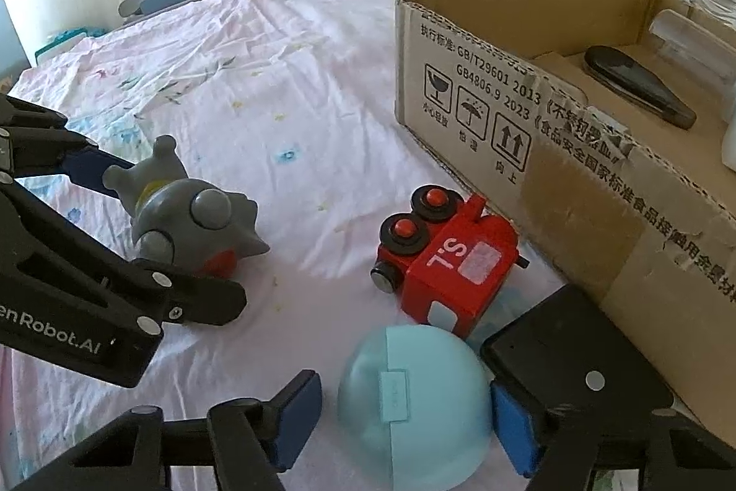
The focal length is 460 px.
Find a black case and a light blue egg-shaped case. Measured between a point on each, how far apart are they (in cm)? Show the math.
Black case: at (639, 84), depth ≈ 25.2 cm
Light blue egg-shaped case: at (416, 410), depth ≈ 12.4 cm
Difference in the image plane ≈ 21.8 cm
Depth difference = 25.2 - 12.4 = 12.8 cm
Straight-line distance = sqrt(difference in the image plane^2 + depth difference^2) = sqrt(21.8^2 + 12.8^2) = 25.3 cm
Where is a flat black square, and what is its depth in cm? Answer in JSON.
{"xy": [577, 379], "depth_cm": 15.9}
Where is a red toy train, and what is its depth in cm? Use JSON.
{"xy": [446, 261], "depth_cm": 16.4}
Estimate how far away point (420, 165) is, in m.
0.229
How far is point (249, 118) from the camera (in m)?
0.253
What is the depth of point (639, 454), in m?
0.078
